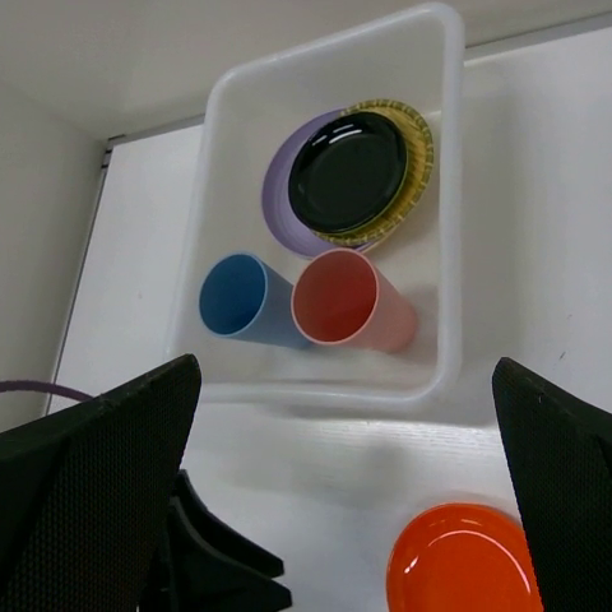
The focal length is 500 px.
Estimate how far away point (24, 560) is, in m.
0.07
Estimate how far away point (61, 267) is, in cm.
86.5
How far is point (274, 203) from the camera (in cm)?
61.7
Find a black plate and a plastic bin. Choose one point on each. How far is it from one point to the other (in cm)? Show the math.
Black plate: pixel (348, 171), depth: about 56.3 cm
Plastic bin: pixel (406, 56), depth: about 52.6 cm
Offset in the image plane: about 12.8 cm
Depth offset = 56.3 - 52.6 = 3.7 cm
Straight-line distance = sqrt(offset in the image plane^2 + depth offset^2) = sqrt(12.8^2 + 3.7^2) = 13.3 cm
